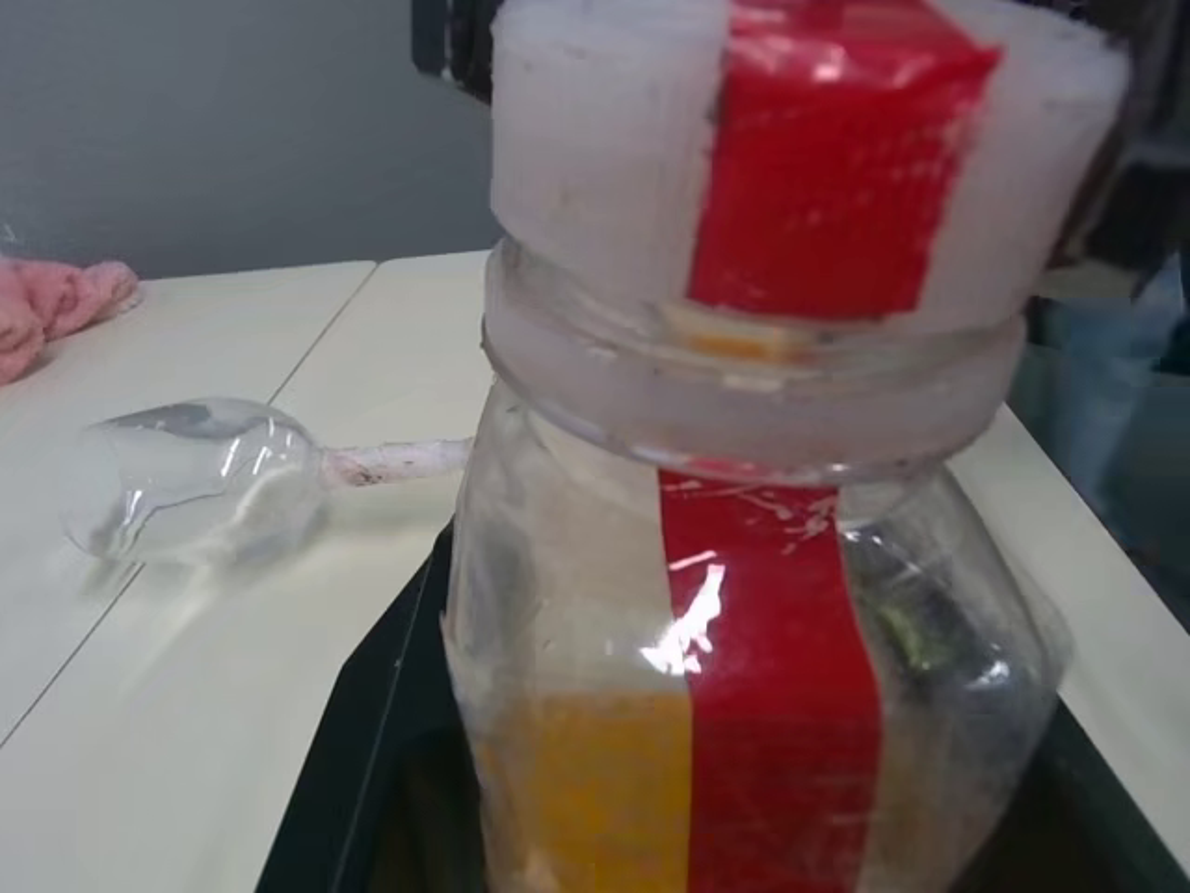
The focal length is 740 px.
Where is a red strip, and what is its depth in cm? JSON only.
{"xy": [848, 103], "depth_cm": 6.3}
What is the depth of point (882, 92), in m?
0.063
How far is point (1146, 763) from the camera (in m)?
0.202
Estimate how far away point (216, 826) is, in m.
0.212
